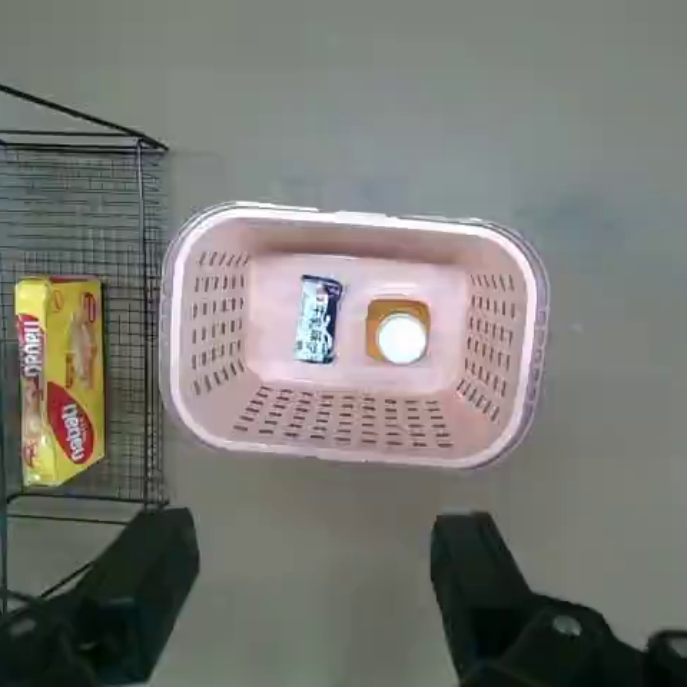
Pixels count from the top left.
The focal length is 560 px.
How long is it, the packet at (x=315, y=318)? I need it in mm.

91 mm

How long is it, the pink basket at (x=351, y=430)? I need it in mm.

298 mm

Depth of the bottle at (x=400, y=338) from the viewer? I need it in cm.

43.6 cm

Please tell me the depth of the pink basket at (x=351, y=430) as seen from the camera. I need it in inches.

19.8 in

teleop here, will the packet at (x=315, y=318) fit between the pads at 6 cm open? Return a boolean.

true

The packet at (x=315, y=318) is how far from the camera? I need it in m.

0.576 m

